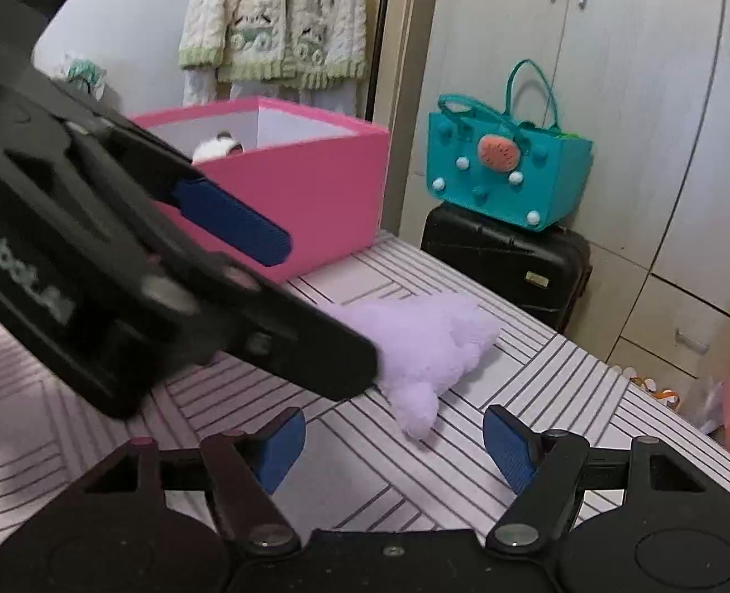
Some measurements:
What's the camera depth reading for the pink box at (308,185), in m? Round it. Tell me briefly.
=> 0.29 metres, roughly.
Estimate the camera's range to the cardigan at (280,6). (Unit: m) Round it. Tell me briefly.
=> The depth is 0.93 metres.
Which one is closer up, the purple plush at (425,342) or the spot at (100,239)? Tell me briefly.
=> Looks like the spot at (100,239).
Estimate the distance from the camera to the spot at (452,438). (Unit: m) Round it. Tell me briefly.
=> That's 0.21 metres.
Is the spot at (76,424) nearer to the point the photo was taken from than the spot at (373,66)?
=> yes
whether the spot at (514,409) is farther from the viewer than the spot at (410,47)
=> no
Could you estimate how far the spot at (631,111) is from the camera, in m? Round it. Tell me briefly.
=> Roughly 0.70 metres.
